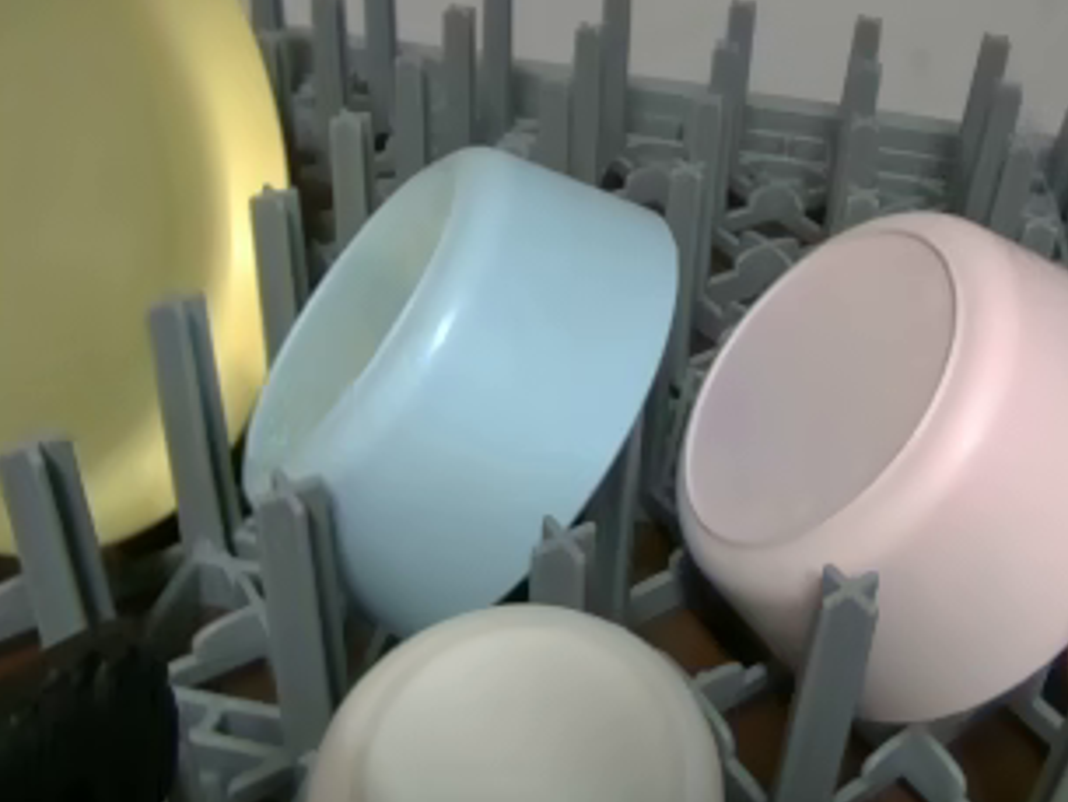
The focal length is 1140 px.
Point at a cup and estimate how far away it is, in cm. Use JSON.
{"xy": [929, 439], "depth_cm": 21.4}
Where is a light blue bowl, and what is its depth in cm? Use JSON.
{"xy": [477, 341], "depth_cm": 22.4}
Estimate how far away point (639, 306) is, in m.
0.243
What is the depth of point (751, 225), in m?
0.478
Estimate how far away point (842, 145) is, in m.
0.505
